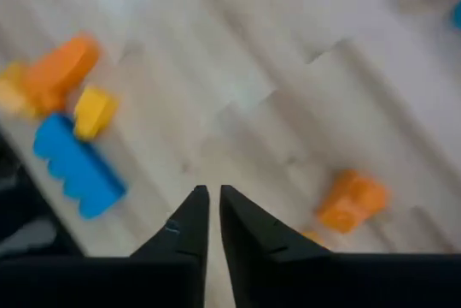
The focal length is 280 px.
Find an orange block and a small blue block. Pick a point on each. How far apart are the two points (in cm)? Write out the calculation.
Orange block: pixel (58, 73), depth ≈ 32.2 cm
Small blue block: pixel (94, 185), depth ≈ 32.8 cm
Gap across the image ≈ 13.7 cm
Depth gap = 32.8 - 32.2 = 0.6 cm
Distance = √(gap across the image² + depth gap²) = √(13.7² + 0.6²) = 13.7 cm
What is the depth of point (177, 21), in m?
0.32
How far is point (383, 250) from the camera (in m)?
0.29
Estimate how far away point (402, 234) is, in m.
0.29
